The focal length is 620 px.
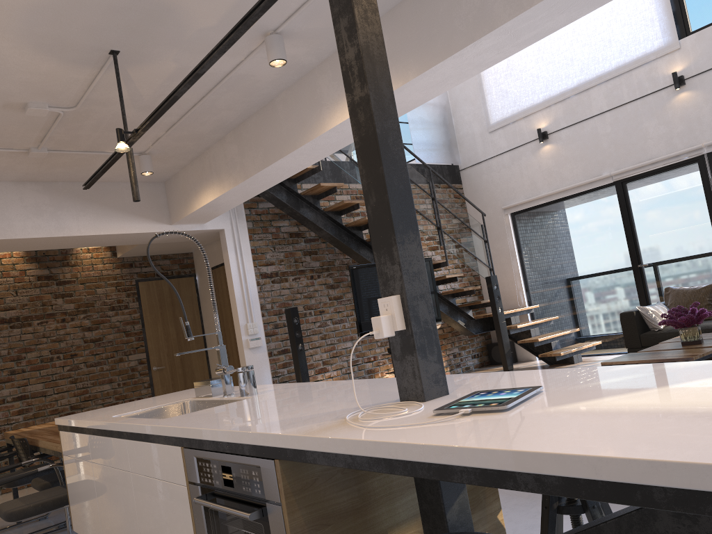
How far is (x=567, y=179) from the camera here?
25.4 ft

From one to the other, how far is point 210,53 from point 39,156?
9.57 feet

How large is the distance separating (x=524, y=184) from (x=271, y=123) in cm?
465

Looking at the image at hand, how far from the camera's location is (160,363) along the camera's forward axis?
768 cm

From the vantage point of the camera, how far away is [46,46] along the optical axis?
327 cm

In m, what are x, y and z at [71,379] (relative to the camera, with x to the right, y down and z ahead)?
(-3.25, 1.17, 7.04)

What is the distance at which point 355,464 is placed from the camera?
1.33m

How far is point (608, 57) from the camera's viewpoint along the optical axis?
719 centimetres

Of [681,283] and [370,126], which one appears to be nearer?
[370,126]

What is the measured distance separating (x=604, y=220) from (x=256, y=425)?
671 centimetres

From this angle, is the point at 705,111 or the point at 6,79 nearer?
the point at 6,79

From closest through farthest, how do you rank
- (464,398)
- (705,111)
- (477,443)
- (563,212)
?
(477,443), (464,398), (705,111), (563,212)

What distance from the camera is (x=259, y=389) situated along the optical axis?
297 centimetres

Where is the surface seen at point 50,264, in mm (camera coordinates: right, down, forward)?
(-3519, -137, 7100)

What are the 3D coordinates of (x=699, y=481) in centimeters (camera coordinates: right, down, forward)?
(42, 25, 76)

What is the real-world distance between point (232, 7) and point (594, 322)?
6112 millimetres

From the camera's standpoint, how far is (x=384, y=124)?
1.73 metres

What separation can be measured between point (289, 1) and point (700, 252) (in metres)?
5.48

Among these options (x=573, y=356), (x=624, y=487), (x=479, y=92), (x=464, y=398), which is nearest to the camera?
(x=624, y=487)

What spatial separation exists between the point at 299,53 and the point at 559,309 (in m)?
5.51

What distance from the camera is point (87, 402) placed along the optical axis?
7108mm

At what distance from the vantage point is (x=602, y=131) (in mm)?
7342

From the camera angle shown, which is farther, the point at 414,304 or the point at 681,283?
the point at 681,283
